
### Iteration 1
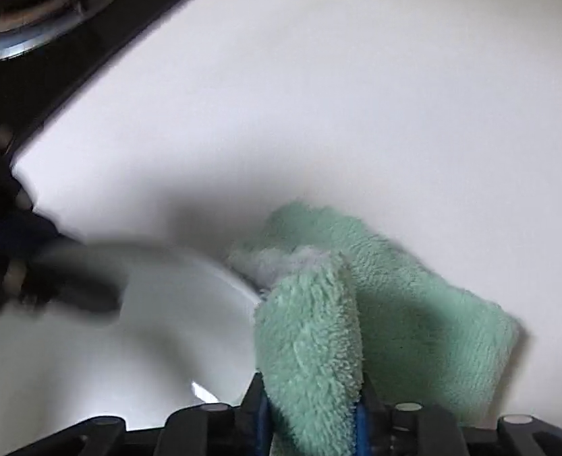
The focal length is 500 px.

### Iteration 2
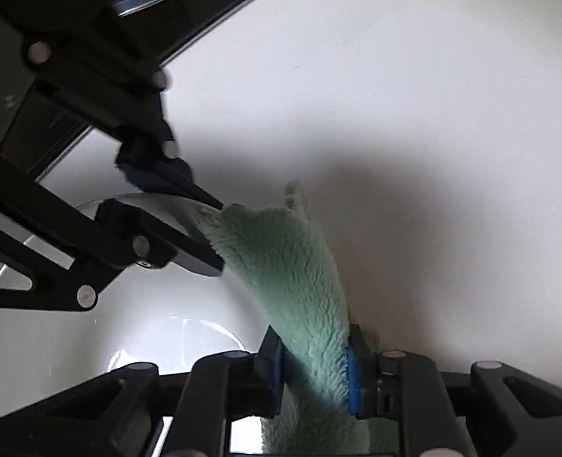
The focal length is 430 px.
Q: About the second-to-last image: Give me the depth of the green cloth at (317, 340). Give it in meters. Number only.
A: 0.114
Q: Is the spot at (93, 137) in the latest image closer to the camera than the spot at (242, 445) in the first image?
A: nope
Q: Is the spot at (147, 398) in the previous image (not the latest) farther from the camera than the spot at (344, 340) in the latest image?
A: yep
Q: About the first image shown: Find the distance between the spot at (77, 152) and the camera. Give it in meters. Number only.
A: 0.315
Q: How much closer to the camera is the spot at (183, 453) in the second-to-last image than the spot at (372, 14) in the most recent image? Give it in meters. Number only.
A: 0.237
